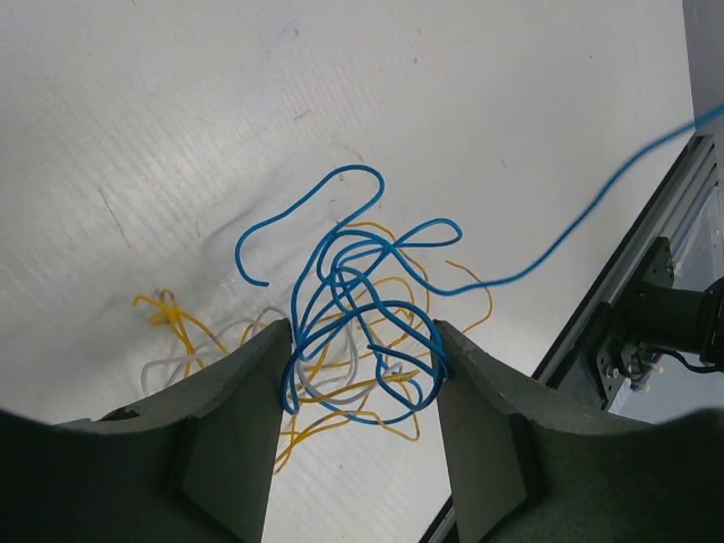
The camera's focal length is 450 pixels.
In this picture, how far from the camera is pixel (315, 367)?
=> 22.5 cm
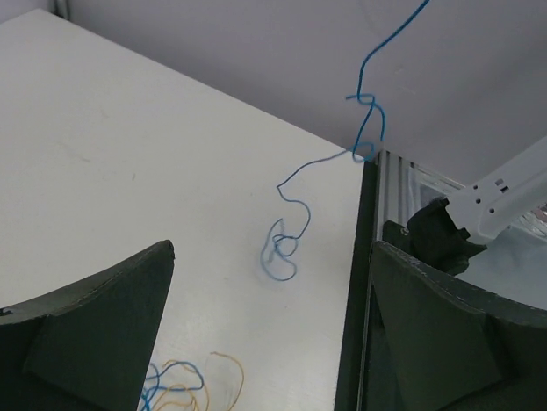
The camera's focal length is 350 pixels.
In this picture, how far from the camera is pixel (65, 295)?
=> 8.7 cm
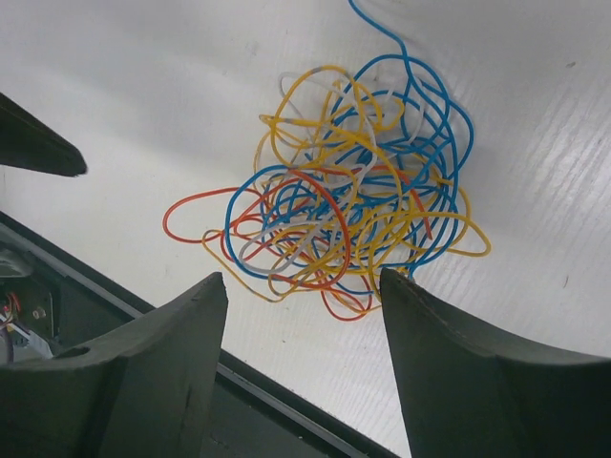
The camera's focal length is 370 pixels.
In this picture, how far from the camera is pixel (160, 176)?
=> 28.3 cm
